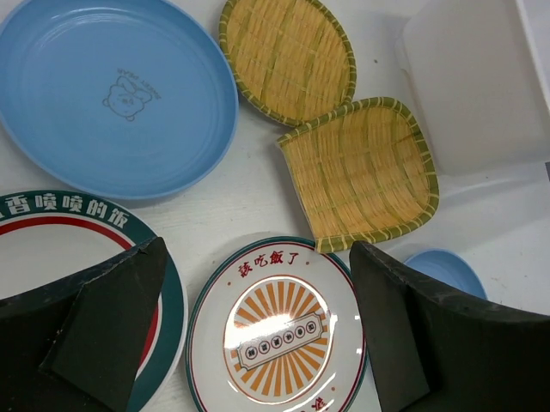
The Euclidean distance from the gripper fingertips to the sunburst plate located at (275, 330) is 8.5 in.
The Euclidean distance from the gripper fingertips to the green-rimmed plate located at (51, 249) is 8.0 in.
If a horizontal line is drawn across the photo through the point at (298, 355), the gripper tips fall above it.
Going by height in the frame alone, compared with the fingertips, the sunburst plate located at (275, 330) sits lower.
